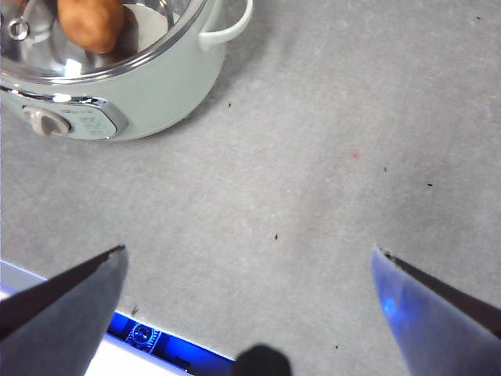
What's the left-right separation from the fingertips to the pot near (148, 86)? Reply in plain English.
Measured sideways from the fingers, the position of the pot near (148, 86) is 94 millimeters to the left.
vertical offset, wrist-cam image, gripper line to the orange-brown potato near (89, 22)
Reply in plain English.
In the gripper's frame, the orange-brown potato near (89, 22) sits relative to its pointing line, up or down, at 95 millimeters up.
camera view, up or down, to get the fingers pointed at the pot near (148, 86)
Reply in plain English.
As shown by the wrist cam, the gripper reaches the pot near (148, 86) in aim by moving up.
